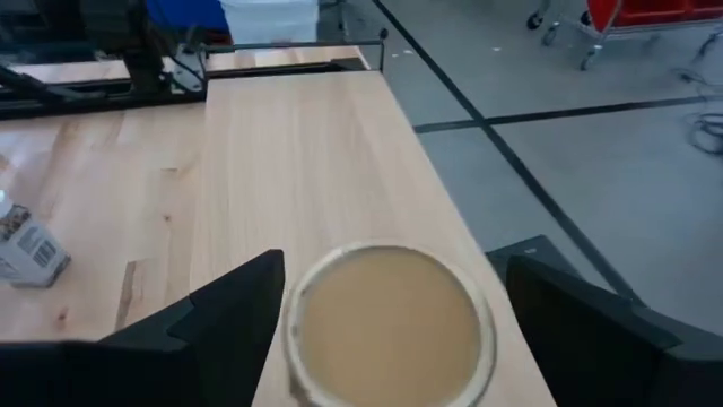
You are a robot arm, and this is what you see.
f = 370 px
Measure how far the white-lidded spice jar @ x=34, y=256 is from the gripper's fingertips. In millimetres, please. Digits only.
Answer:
418
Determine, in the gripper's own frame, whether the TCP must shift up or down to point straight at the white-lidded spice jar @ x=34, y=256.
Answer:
down
